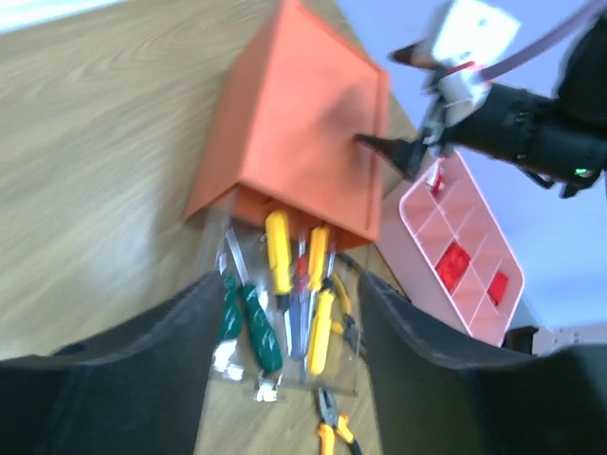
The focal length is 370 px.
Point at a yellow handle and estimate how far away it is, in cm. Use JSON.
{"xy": [321, 324], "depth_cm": 38.5}
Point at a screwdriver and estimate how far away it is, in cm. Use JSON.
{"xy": [262, 336], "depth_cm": 33.3}
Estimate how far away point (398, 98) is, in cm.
74.6
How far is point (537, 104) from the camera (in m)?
0.28
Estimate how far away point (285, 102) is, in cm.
35.1
